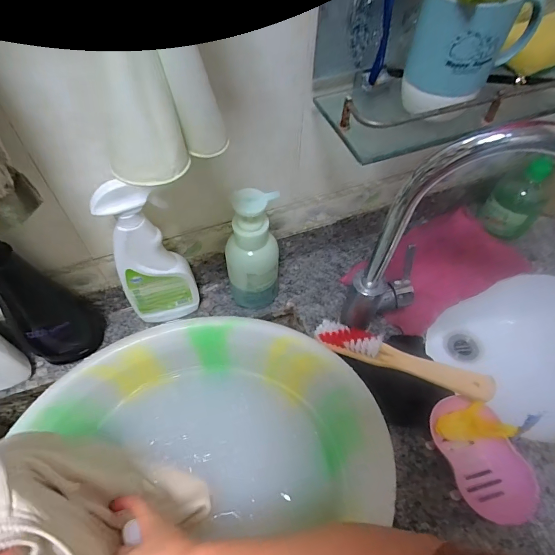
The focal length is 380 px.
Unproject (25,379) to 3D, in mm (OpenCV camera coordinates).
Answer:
(-373, 151, 530)

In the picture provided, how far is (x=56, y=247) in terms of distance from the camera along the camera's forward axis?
0.488m

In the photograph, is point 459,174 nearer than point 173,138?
No

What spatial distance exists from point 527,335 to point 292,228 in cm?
48.8

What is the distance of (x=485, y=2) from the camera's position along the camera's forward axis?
346 mm

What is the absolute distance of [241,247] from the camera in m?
0.531

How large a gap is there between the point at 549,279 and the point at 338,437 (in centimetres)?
47.0

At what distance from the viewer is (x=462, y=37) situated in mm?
363

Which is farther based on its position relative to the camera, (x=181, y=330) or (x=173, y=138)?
(x=181, y=330)

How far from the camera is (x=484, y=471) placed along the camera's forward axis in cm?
46.9

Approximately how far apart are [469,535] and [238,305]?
0.434 m

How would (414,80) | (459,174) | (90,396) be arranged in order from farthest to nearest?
(459,174) → (90,396) → (414,80)

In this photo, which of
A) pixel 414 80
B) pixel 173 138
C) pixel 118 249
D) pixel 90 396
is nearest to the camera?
pixel 173 138

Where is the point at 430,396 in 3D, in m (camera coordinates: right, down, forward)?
(0.200, 0.158, 0.500)

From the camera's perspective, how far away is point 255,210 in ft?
1.603

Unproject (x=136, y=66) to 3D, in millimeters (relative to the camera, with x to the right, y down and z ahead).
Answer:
(-90, -131, 259)

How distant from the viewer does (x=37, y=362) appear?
21.80 inches

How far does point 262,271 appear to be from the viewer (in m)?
0.545

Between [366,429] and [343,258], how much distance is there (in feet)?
1.062

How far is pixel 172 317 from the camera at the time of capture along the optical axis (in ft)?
1.948

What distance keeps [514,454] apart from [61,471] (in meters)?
0.509

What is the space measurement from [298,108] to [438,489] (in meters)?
0.494

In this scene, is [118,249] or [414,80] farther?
[118,249]
